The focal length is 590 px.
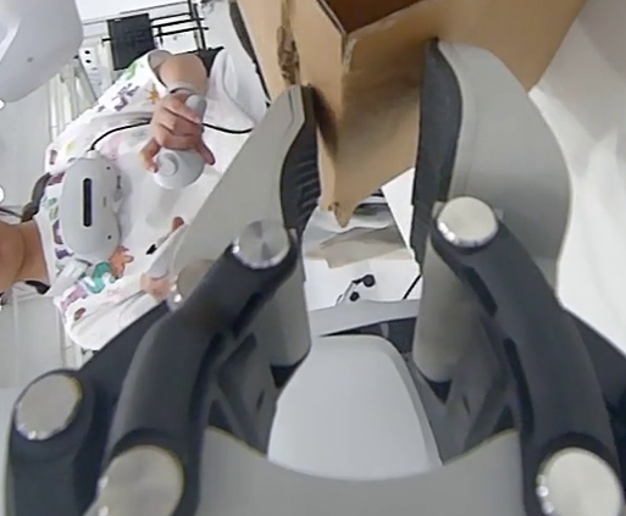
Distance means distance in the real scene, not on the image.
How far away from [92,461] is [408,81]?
8.2cm

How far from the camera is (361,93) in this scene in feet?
0.36

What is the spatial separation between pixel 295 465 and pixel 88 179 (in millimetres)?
597

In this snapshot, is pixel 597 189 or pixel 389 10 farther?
pixel 597 189

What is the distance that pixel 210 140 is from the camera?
90.0 centimetres

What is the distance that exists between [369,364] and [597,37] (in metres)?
0.46

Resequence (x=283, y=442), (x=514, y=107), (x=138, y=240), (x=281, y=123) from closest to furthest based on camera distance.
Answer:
(x=514, y=107), (x=281, y=123), (x=283, y=442), (x=138, y=240)

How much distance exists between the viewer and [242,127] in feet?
2.81

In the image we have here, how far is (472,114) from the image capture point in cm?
9.1

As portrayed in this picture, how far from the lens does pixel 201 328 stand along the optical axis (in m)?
0.08

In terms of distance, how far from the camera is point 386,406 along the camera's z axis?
548 millimetres

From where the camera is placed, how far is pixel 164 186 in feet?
2.98

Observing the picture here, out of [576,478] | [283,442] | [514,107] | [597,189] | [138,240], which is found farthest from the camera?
[138,240]

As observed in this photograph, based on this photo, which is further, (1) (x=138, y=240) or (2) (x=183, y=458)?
(1) (x=138, y=240)

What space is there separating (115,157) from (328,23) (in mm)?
911

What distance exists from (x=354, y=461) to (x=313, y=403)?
5.5cm

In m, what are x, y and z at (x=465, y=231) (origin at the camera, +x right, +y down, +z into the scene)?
(0.022, -0.004, 0.083)

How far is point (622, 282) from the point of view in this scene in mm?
159

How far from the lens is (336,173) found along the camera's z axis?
0.14m

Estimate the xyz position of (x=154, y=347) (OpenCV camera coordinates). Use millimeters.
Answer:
(-19, 10, 79)

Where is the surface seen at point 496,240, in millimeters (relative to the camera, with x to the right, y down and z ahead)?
(26, -2, 83)

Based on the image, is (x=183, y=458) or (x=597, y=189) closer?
(x=183, y=458)
